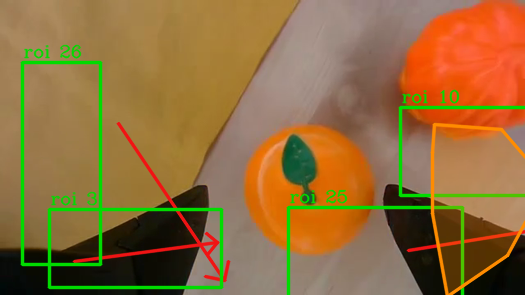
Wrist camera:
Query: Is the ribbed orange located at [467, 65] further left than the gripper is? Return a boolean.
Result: False
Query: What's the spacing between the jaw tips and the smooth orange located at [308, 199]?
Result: Something like 2.3 cm.
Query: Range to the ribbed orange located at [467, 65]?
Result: That's 9.0 cm.
